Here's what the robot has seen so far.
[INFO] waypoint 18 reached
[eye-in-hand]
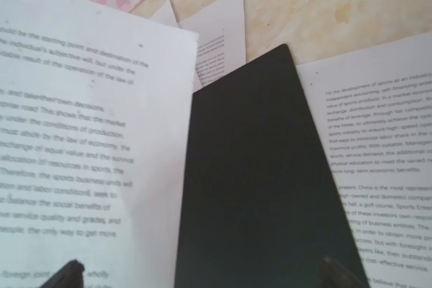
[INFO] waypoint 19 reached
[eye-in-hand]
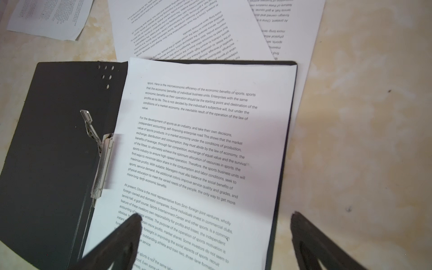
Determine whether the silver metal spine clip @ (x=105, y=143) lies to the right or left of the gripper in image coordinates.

left

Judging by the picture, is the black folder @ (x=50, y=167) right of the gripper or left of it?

left

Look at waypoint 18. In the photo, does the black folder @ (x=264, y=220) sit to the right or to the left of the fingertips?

right

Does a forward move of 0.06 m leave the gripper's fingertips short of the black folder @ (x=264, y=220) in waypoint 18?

Yes

